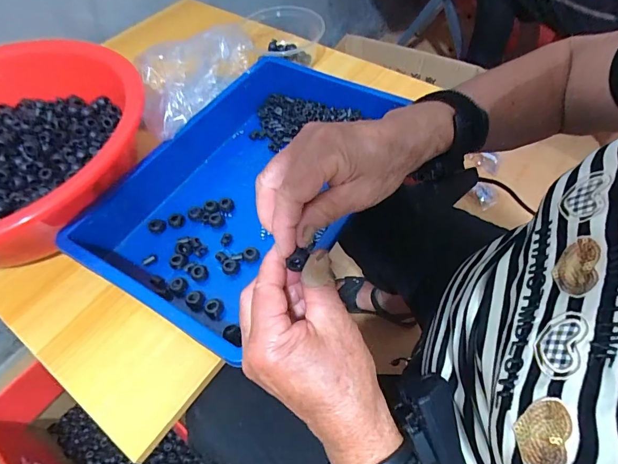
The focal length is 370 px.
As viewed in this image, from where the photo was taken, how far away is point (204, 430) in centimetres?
36.8

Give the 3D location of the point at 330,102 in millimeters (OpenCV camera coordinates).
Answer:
(31, -185, 532)

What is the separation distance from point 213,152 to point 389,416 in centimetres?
41.4

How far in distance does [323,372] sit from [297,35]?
66.5cm

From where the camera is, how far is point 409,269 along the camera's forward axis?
530mm

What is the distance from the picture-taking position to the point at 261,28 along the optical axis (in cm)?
70.6

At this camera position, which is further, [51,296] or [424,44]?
[424,44]

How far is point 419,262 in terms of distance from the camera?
0.53m

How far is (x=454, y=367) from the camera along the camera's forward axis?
0.936 feet

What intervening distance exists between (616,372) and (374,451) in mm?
129

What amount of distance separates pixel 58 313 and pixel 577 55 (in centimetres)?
55.3

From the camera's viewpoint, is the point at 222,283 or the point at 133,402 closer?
the point at 133,402

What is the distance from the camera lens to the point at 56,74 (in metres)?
0.52

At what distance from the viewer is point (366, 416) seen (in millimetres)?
215

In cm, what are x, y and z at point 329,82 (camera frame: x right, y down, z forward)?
(3.0, -20.7, 51.4)

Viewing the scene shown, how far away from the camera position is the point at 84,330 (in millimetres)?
402

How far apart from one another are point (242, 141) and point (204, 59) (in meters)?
0.11

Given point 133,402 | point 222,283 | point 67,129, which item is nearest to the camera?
point 133,402

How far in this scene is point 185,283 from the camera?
0.41 meters

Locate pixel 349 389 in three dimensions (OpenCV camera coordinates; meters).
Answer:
(0.024, 0.091, 0.215)

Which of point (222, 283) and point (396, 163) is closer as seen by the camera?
point (396, 163)

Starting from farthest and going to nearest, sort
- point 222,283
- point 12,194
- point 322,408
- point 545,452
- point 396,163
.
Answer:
1. point 12,194
2. point 222,283
3. point 396,163
4. point 322,408
5. point 545,452
